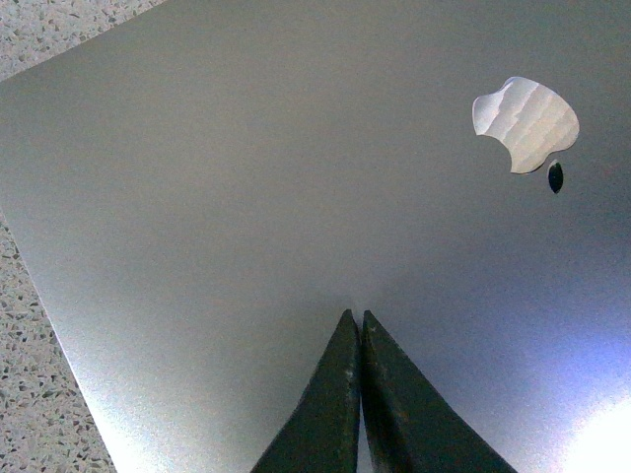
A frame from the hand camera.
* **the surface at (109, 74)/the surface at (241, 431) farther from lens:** the surface at (109, 74)
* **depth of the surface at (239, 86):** 12 centimetres
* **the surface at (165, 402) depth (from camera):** 10 centimetres
